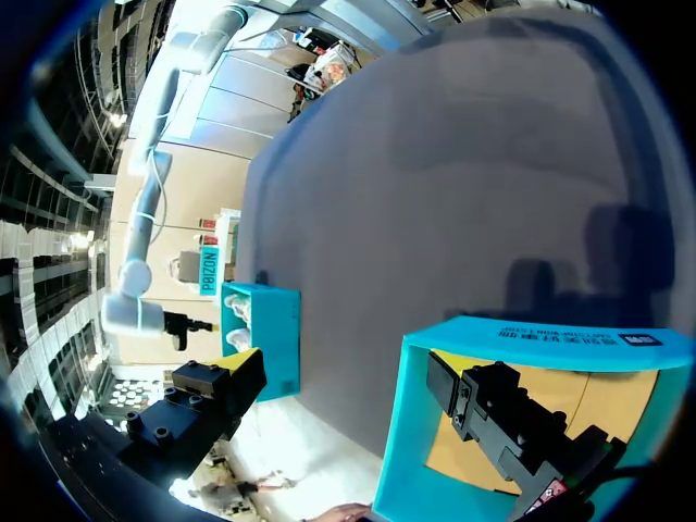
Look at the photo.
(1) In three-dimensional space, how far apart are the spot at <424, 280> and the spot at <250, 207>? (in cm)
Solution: 90.4 centimeters
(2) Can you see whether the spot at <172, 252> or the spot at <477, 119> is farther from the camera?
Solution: the spot at <172, 252>
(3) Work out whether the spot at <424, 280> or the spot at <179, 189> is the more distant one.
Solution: the spot at <179, 189>
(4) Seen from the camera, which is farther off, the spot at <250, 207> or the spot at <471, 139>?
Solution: the spot at <250, 207>
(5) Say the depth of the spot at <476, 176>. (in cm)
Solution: 27.9 centimeters
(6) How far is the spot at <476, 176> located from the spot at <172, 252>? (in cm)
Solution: 249.9 centimeters
